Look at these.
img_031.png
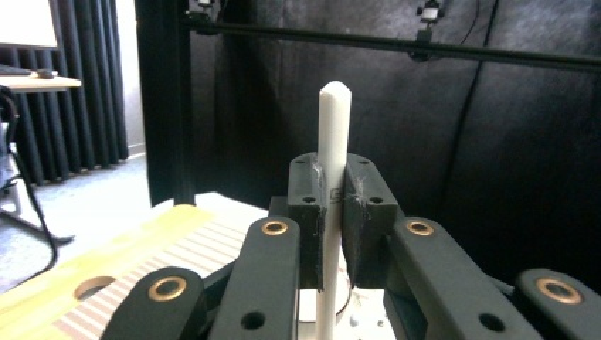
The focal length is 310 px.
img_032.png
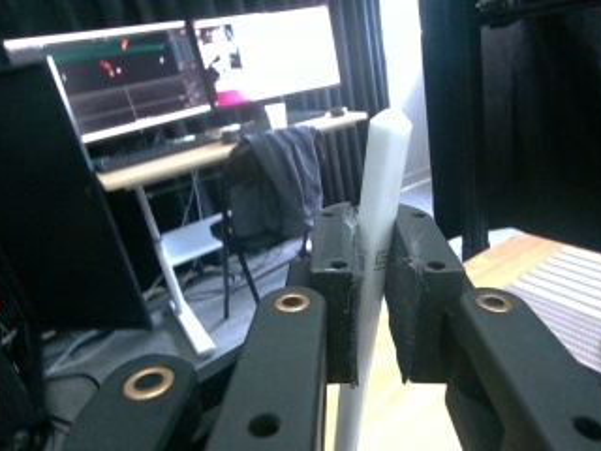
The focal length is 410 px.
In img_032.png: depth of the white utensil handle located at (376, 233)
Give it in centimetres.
9.6 cm
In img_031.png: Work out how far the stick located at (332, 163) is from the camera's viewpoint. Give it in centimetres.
9.8 cm
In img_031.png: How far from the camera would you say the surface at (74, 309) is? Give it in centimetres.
37.6 cm
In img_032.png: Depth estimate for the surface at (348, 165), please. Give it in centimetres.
251.0 cm
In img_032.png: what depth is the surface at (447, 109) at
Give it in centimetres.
146.7 cm
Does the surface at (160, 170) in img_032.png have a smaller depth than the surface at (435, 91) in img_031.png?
No
